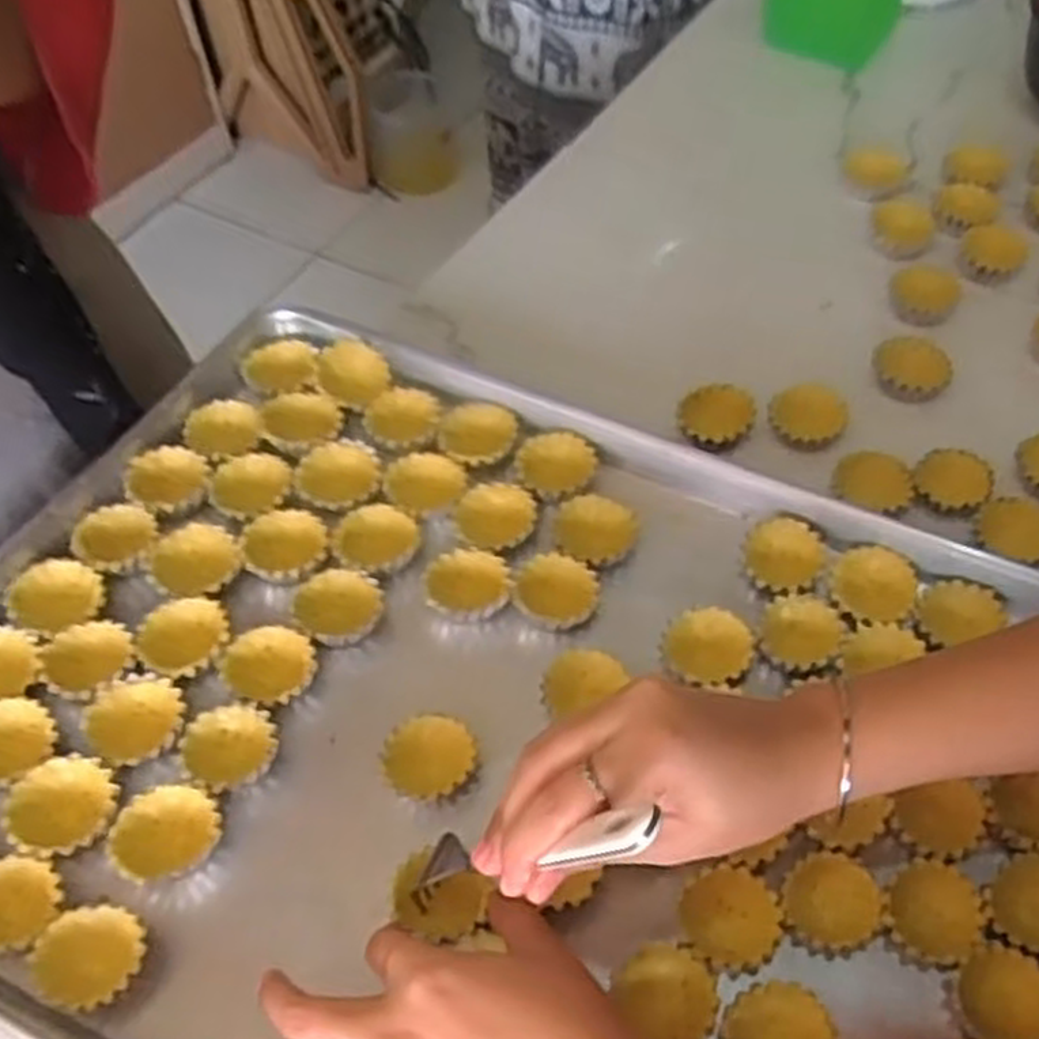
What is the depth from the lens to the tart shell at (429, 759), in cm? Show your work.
Edge pixels: (380, 759), (479, 759)
True span parallel to the image plane ≈ 4.7 cm
Apparent span = 479 - 380 = 99 px
Focal length ≈ 1050 px
Distance = focal length · true span / apparent span = 1050 · 4.7 / 99 = 49.8 cm
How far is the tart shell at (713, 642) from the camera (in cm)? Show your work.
Edge pixels: (661, 649), (755, 649)
True span parallel to the image plane ≈ 4.8 cm
Apparent span = 755 - 661 = 94 px
Distance = focal length · true span / apparent span = 1050 · 4.8 / 94 = 53.6 cm
